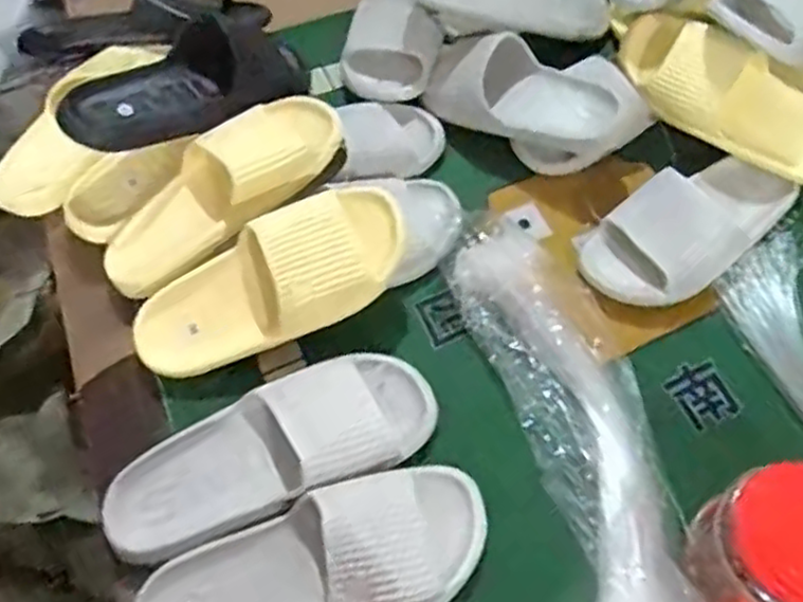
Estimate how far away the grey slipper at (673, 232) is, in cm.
75.5
